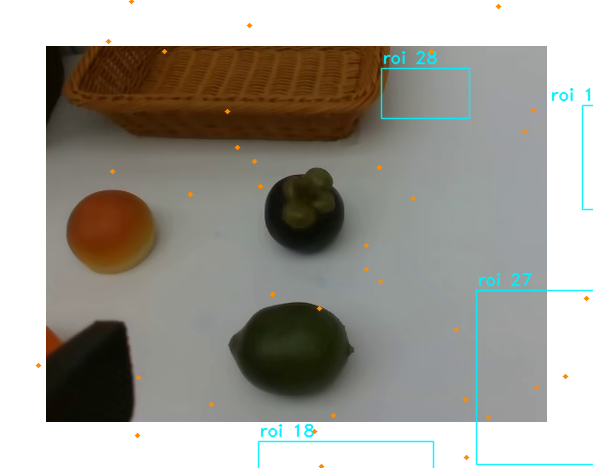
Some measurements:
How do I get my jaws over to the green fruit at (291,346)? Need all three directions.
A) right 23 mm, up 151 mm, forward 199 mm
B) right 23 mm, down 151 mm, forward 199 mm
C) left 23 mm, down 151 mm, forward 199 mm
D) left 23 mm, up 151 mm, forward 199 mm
C
